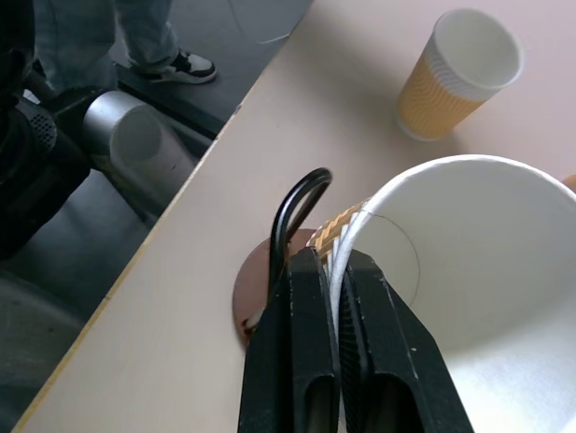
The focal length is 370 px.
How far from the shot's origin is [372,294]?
0.230ft

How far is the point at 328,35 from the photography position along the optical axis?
354 mm

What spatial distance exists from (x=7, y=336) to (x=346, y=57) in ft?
1.341

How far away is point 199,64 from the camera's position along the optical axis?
3.476 ft

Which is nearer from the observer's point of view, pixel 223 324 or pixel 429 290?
pixel 429 290

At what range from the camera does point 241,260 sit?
26.6cm

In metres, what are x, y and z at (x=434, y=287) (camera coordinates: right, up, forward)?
(0.056, -0.027, 0.142)

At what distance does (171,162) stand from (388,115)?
0.864ft

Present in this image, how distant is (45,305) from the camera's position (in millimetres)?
357

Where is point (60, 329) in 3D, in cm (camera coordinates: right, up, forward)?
(-23.0, -11.4, 36.5)

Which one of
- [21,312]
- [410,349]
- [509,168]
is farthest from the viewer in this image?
[21,312]

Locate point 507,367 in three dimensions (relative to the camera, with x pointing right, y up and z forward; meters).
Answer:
(0.066, -0.045, 0.109)

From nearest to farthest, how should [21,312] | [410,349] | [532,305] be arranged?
[410,349] → [532,305] → [21,312]

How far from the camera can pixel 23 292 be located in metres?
0.345

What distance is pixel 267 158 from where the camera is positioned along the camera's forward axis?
0.299 m

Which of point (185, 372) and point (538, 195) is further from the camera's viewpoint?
point (185, 372)

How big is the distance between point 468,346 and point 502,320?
0.015 meters

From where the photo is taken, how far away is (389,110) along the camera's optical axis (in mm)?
337

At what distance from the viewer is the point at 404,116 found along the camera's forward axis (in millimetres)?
317

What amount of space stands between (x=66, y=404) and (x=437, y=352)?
24.0 cm

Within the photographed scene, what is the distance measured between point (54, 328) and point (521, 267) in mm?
405

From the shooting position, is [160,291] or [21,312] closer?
[160,291]

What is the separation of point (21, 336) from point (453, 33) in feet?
1.504
